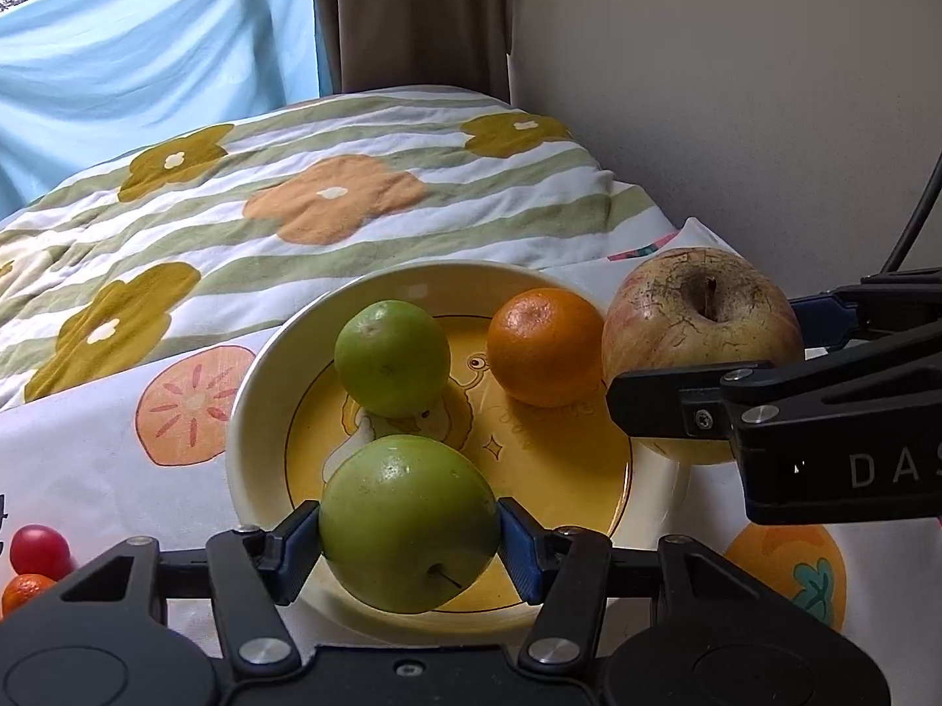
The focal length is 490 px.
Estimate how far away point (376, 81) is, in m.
1.159
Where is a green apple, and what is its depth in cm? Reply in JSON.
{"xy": [409, 514], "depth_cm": 12.0}
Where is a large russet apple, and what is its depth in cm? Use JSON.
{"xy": [689, 306], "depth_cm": 12.5}
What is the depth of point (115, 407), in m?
0.261
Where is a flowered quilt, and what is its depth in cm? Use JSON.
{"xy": [201, 239], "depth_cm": 68.4}
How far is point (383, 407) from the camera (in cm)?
22.1
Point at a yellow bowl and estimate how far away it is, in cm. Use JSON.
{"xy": [566, 464], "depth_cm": 21.3}
